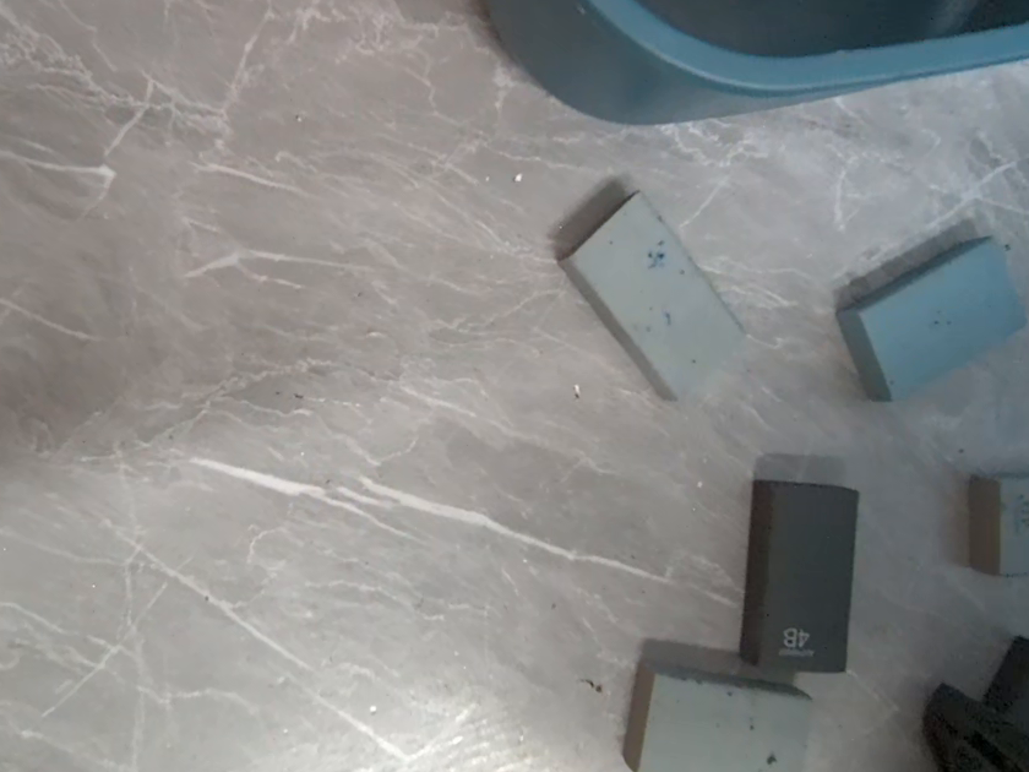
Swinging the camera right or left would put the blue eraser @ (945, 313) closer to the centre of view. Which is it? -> Right
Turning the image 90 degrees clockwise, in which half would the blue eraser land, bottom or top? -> Bottom
